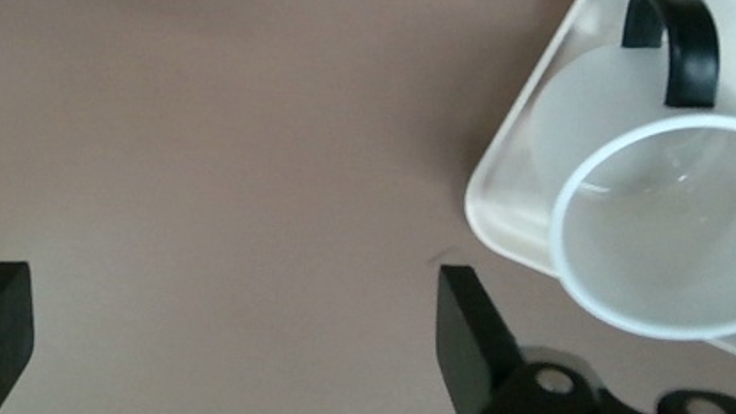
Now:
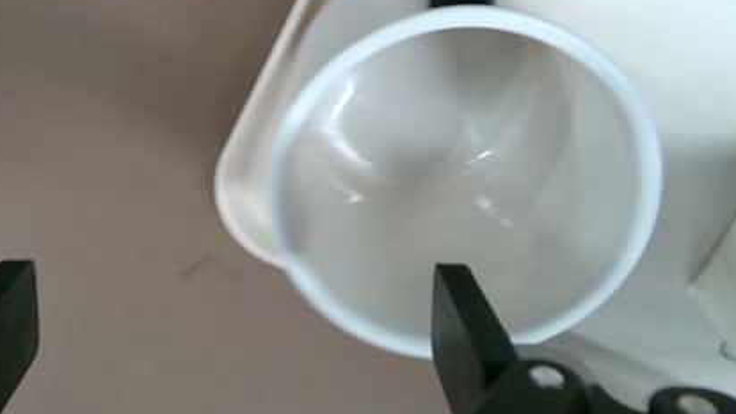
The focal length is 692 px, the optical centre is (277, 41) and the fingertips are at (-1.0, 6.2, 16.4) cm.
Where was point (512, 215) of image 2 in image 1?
[711, 232]
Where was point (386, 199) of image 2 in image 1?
[604, 214]
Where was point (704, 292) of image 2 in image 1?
out of view
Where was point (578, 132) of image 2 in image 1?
out of view
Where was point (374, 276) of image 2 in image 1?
[614, 277]
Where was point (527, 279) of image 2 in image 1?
[727, 284]
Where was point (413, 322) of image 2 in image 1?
[648, 312]
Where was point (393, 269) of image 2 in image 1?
[625, 270]
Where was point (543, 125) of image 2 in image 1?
[731, 160]
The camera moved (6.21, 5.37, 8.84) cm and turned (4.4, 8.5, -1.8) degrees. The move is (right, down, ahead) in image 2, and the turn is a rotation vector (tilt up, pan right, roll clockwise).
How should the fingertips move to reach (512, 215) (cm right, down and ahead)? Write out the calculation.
Same point in image 1: (711, 232)
Lens distortion: small
Corrected for the turn = (711, 232) rotated by (-4.4, -8.5, 1.8) degrees = (581, 285)
Shift in y = 285 - 215 = 70 px
Pixels from centre = 285 - 41 = 244 px
Depth = (focal length · move down - pixels from centre · move ahead) / shift = (692 · 5.37 - 244 · 8.84) / 70 = (3716.04 - 2156.96) / 70 = 1559.08 / 70 = 22.3 cm
Right of the camera = (x - centre x) · depth / focal length = (512 - 277) · 22.3 / 692 = 7.6 cm
Down from the camera = (y - centre y) · depth / focal length = (215 - 41) · 22.3 / 692 = 5.6 cm
From the fingertips = (right, down, depth) - fingertips = (7.6, 5.6, 22.3) - (-1.0, 6.2, 16.4) = (8.6, -0.6, 5.9) cm
Would closing now pinch that exact spot? no
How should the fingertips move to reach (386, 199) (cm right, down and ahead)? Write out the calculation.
Same point in image 1: (604, 214)
Lens distortion: small
Corrected for the turn = (604, 214) rotated by (-4.4, -8.5, 1.8) degrees = (485, 269)
Shift in x = 485 - 386 = 99 px
Pixels from centre = 485 - 277 = 208 px
Depth = (focal length · move right - pixels from centre · move ahead) / shift = (692 · 6.21 - 208 · 8.84) / 99 = (4297.32 - 1838.72) / 99 = 2458.6 / 99 = 24.8 cm
Right of the camera = (x - centre x) · depth / focal length = (386 - 277) · 24.8 / 692 = 3.9 cm
Down from the camera = (y - centre y) · depth / focal length = (199 - 41) · 24.8 / 692 = 5.7 cm
From the fingertips = (right, down, depth) - fingertips = (3.9, 5.7, 24.8) - (-1.0, 6.2, 16.4) = (4.9, -0.5, 8.4) cm
Would closing now pinch that exact spot? no
